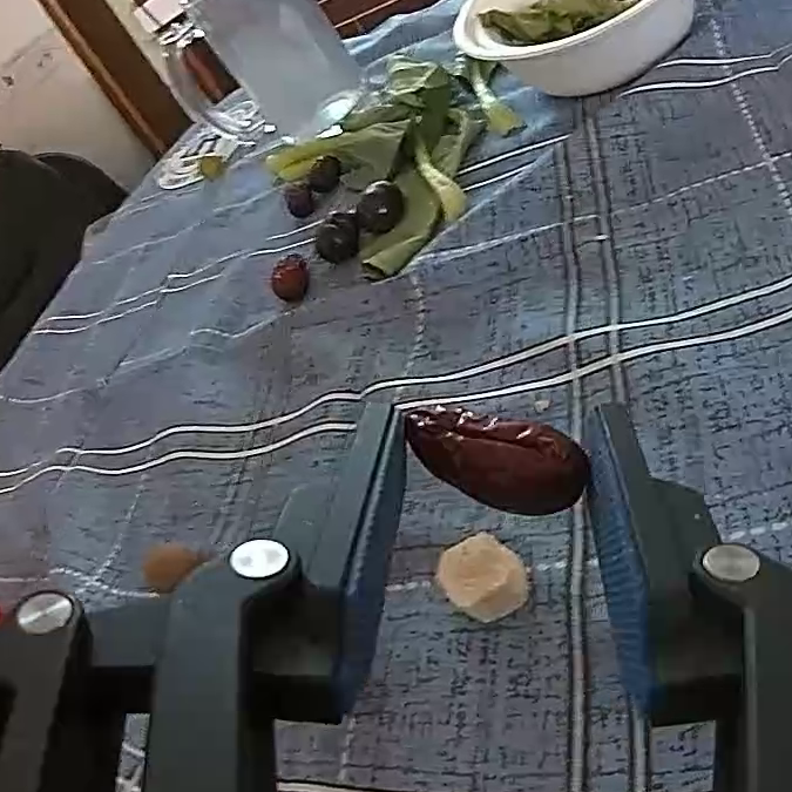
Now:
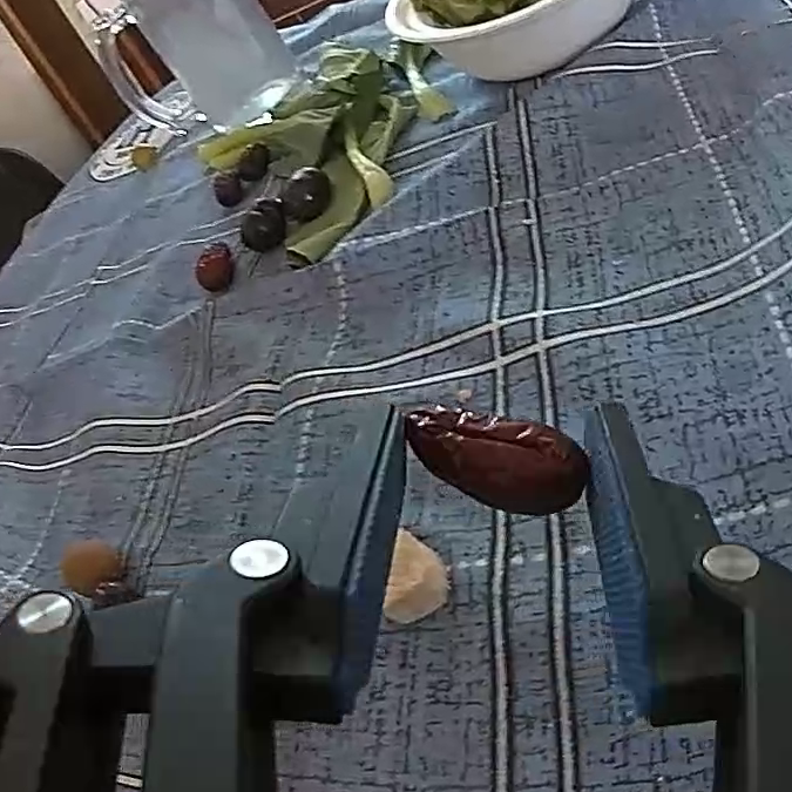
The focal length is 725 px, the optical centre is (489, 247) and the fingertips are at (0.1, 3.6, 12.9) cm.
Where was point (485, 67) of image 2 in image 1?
[553, 83]
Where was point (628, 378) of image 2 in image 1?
[698, 390]
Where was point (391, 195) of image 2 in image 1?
[465, 209]
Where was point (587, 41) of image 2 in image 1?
[653, 58]
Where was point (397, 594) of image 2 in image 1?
[480, 594]
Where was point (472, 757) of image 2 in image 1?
[549, 746]
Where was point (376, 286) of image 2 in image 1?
[453, 299]
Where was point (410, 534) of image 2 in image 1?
[492, 537]
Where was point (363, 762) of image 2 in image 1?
[444, 752]
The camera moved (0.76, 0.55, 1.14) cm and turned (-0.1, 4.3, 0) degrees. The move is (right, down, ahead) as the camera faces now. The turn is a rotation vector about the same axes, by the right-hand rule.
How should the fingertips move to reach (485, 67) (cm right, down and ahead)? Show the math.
Match in image 1: (553, 83)
Lens distortion: too large to triangulate
Depth: about 35.9 cm
Right of the camera: about -0.2 cm
Down from the camera: about -9.1 cm
Offset = (right, down, depth) - fingertips = (-0.2, -9.1, 35.9) - (0.1, 3.6, 12.9) = (-0.3, -12.7, 23.0) cm
Between the fingers? no
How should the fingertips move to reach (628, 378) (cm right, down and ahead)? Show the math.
Match in image 1: (698, 390)
Lens distortion: too large to triangulate
Depth: about 20.2 cm
Right of the camera = (x - centre x) * depth / focal length = (628 - 489) * 20.2 / 725 = 3.9 cm
Down from the camera = (y - centre y) * depth / focal length = (378 - 247) * 20.2 / 725 = 3.6 cm
Offset = (right, down, depth) - fingertips = (3.9, 3.6, 20.2) - (0.1, 3.6, 12.9) = (3.8, 0.0, 7.3) cm
Between the fingers? no
